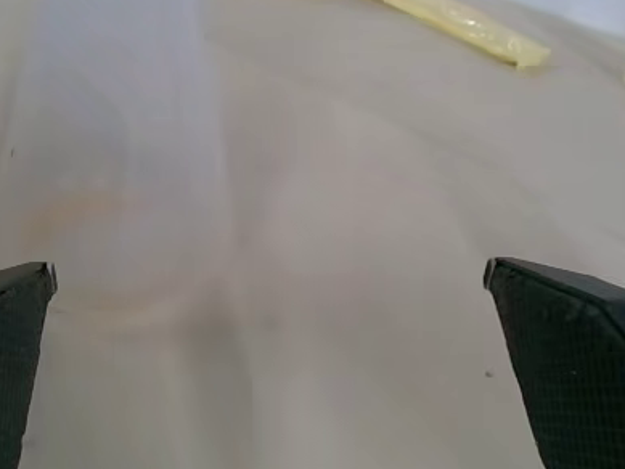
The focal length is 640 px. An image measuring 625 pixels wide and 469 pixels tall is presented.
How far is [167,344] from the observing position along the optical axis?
0.201 m

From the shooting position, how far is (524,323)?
0.094 m

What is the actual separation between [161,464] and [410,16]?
488mm

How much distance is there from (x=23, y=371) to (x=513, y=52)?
1.664 ft

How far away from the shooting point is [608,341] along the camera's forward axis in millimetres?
75

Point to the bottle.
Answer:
[116, 105]

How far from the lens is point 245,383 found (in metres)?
0.195

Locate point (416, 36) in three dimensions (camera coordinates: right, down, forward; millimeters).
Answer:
(83, -160, 527)

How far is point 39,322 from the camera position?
0.091 m

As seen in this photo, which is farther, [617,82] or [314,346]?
[617,82]

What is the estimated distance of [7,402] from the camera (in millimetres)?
75

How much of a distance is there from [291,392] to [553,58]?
1.477ft

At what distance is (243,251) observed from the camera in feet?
0.806

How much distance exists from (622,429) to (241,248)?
186 mm

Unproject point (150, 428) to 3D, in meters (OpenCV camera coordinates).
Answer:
(-0.045, 0.054, 0.174)

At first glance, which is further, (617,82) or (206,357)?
(617,82)

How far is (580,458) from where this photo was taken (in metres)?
0.079
